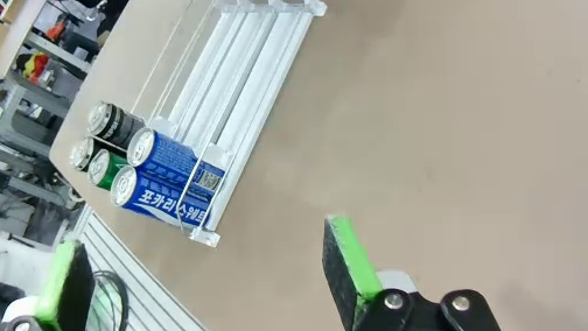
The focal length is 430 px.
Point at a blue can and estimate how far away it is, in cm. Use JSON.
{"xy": [137, 191], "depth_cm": 49.1}
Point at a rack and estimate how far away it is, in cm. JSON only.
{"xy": [211, 86], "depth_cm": 69.6}
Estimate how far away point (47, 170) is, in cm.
277.7
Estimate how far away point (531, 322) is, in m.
0.27
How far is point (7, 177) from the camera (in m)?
2.47
